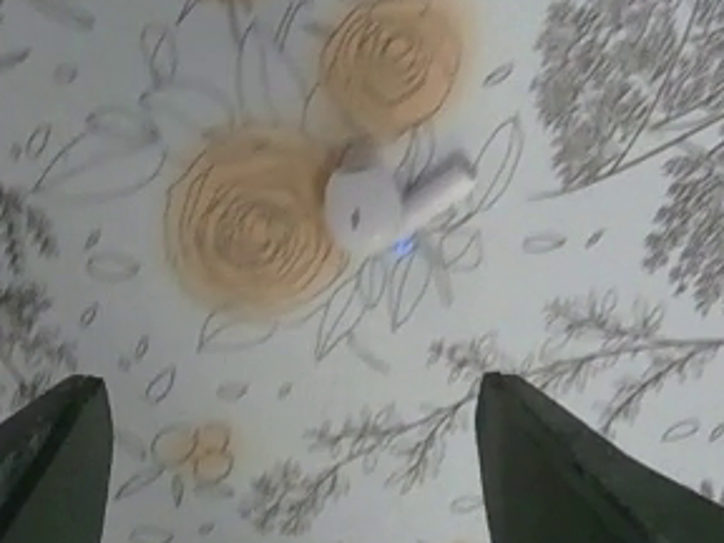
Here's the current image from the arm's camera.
Question: Which would the camera see as farther away: the spot at (x=664, y=64) or the spot at (x=11, y=514)?
Answer: the spot at (x=664, y=64)

Question: Could you work out the distance between the spot at (x=664, y=64) and the spot at (x=667, y=99)?
Answer: 0.007 m

Question: Find the distance between the spot at (x=418, y=41) and the camera.
Answer: 0.212 m

